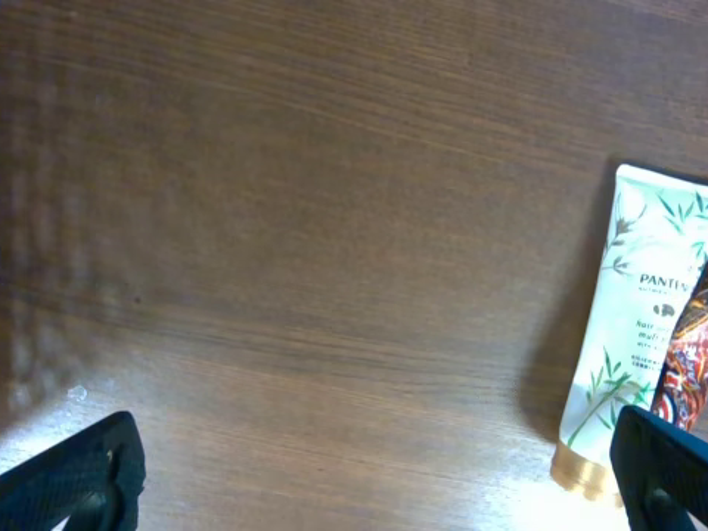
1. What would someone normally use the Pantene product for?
caring for hair
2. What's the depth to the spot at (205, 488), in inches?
about 14.4 in
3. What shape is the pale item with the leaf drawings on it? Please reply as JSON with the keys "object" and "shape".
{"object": "pale item with leaf drawings", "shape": "long flattened tube"}
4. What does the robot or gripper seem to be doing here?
It seems to be reaching toward the items lying on the wooden surface, perhaps to pick one up.
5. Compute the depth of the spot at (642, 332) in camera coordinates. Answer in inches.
about 11.5 in
